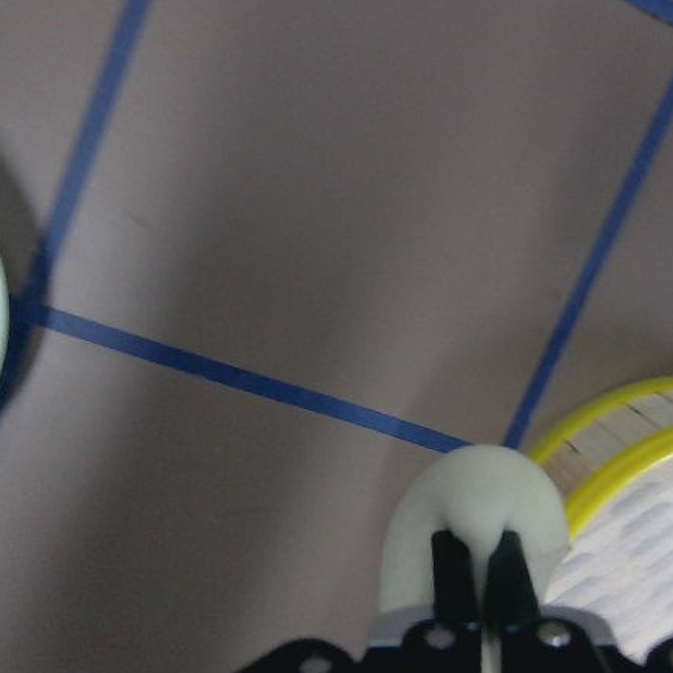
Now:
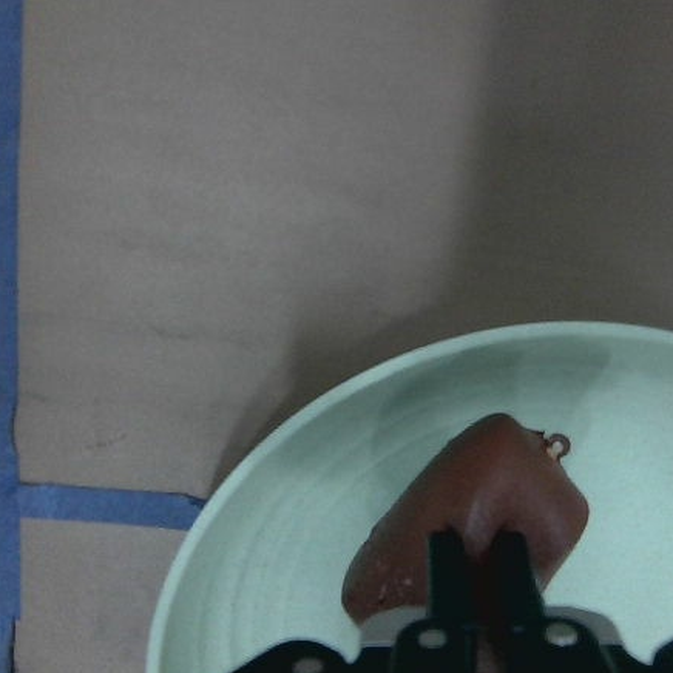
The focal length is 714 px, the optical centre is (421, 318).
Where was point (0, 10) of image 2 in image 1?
out of view
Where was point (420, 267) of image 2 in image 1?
out of view
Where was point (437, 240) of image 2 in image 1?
out of view
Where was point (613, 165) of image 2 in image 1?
out of view
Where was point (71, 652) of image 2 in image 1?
out of view
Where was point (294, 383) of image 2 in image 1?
out of view
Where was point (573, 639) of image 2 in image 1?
on the gripper
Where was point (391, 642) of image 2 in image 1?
on the gripper
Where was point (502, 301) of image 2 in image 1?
out of view
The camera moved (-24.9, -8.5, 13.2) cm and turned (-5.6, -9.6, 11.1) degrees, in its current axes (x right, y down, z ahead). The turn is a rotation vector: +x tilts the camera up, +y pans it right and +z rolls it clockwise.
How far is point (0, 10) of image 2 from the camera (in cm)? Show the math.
Same point in image 1: out of view, so can't triangulate
Depth by eye ≈ 15.4 cm
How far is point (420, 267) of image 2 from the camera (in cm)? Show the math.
Same point in image 1: out of view, so can't triangulate
Depth by eye ≈ 17.6 cm
